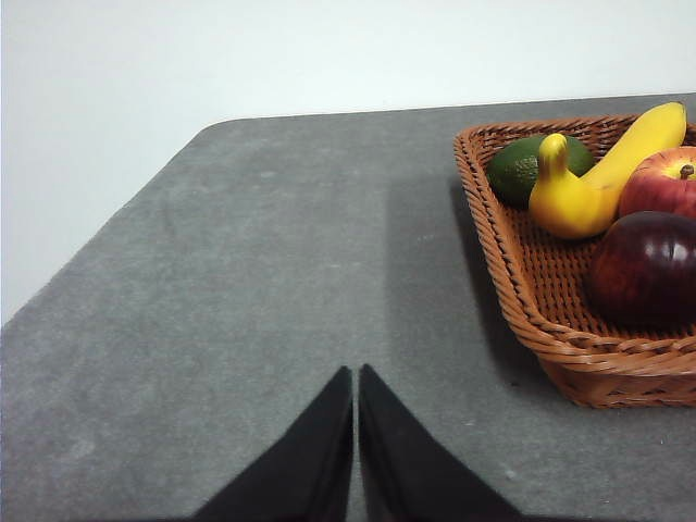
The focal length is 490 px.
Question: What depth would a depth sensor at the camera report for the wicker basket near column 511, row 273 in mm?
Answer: 252

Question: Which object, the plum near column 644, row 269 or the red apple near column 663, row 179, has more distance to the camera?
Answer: red apple

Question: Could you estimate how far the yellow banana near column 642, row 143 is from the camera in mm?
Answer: 364

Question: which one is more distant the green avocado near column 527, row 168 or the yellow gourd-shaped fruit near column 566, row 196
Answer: green avocado

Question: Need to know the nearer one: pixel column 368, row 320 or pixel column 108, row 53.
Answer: pixel column 368, row 320

